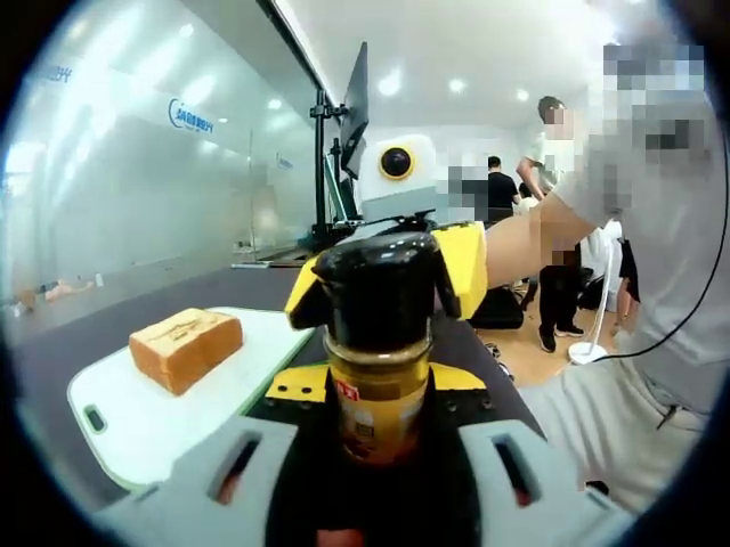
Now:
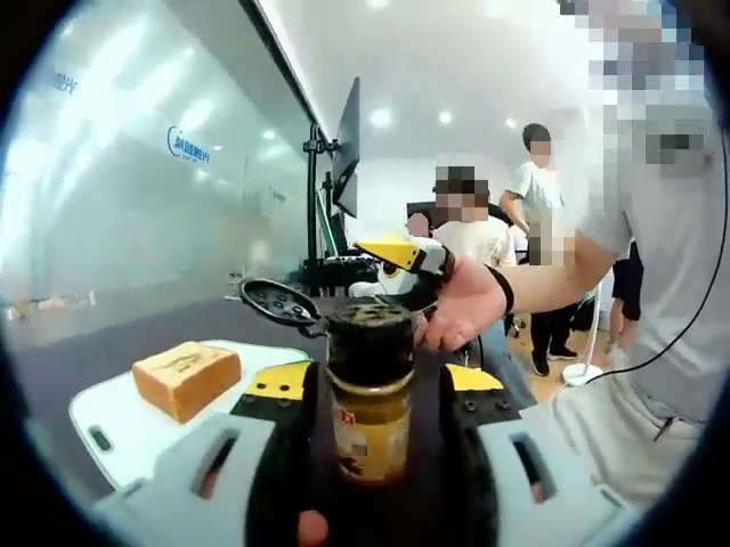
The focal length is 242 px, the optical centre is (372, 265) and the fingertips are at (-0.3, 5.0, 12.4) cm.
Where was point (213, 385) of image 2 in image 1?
[211, 353]
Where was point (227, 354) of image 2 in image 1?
[227, 319]
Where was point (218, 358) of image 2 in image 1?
[217, 323]
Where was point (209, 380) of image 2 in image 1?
[206, 347]
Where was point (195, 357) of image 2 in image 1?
[193, 323]
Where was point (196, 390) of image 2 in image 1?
[192, 359]
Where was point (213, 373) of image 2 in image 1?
[211, 339]
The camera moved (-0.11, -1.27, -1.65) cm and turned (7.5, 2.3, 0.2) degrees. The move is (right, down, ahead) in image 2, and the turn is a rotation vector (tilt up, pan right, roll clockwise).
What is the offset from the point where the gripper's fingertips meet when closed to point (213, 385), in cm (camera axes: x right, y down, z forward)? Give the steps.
Same point in image 1: (211, 353)
Lens distortion: too large to triangulate
Depth by eye ~ 17.1 cm
Right of the camera ~ -15.0 cm
Down from the camera ~ 11.4 cm
Offset = (right, down, depth) - fingertips = (-15.0, 11.4, 17.1) - (-0.3, 5.0, 12.4) = (-14.7, 6.4, 4.7) cm
Between the fingers? no
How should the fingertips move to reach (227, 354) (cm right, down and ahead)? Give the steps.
Same point in image 1: (227, 319)
Lens distortion: too large to triangulate
Depth by eye ~ 20.5 cm
Right of the camera ~ -15.0 cm
Down from the camera ~ 9.3 cm
Offset = (right, down, depth) - fingertips = (-15.0, 9.3, 20.5) - (-0.3, 5.0, 12.4) = (-14.7, 4.3, 8.1) cm
Between the fingers? no
